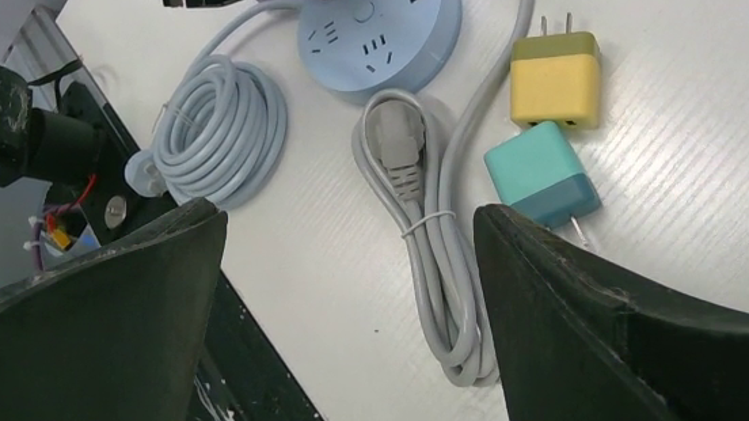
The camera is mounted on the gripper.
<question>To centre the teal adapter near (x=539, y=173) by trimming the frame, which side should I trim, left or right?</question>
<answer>left</answer>
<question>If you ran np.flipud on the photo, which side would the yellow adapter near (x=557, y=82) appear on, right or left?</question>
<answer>right</answer>
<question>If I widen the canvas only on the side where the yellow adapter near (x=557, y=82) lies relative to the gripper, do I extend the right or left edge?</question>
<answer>right</answer>
